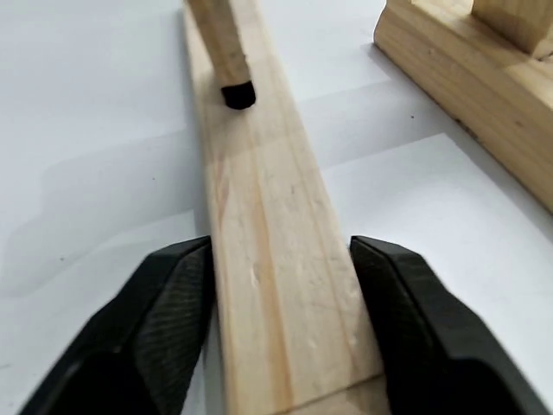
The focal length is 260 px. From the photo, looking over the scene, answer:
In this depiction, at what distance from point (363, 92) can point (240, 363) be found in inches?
5.25

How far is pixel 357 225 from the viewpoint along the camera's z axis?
10.1 cm

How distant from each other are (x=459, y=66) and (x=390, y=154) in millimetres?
45

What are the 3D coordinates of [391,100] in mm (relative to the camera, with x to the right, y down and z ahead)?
(54, -62, 130)

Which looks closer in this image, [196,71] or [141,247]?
[141,247]

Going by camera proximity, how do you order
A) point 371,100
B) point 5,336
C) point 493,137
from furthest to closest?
1. point 371,100
2. point 493,137
3. point 5,336

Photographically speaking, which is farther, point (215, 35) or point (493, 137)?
point (493, 137)

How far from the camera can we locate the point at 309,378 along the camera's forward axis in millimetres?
64

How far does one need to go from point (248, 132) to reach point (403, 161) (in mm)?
67

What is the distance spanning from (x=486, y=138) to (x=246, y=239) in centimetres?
11.0

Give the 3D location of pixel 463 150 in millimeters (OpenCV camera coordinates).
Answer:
(79, -33, 115)

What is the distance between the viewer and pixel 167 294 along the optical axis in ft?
0.208

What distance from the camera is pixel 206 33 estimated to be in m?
0.080

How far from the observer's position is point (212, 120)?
103 millimetres

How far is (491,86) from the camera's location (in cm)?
10.0

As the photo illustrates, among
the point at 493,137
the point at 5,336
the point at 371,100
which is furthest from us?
the point at 371,100

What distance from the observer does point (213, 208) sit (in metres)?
0.087

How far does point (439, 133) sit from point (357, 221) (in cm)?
6.2

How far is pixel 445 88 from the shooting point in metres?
0.120

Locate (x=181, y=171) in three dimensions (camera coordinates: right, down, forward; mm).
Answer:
(-42, -23, 109)

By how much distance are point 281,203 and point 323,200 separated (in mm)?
14

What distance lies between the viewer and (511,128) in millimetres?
99
